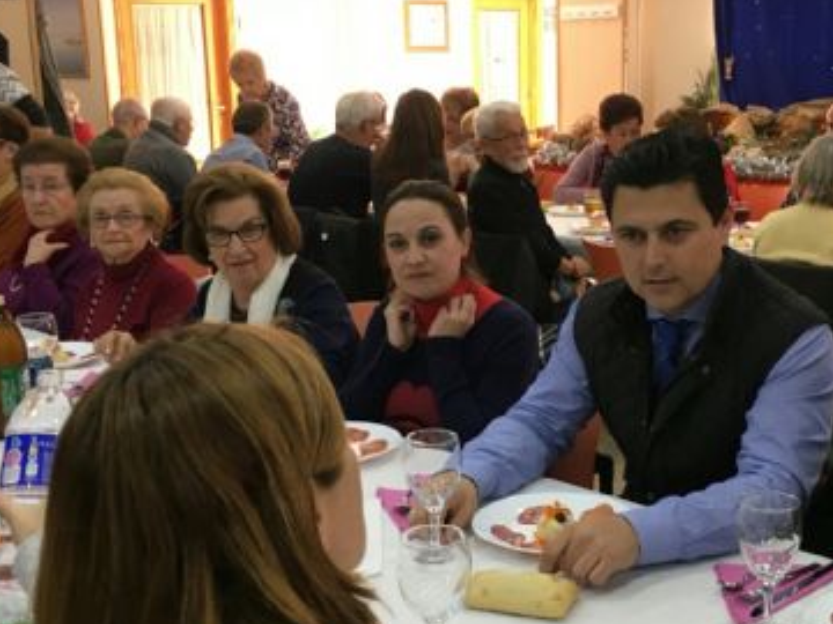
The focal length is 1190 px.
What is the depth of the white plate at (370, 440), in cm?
248.2
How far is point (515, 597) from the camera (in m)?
1.695
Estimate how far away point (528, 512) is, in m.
2.068
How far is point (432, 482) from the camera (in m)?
1.992
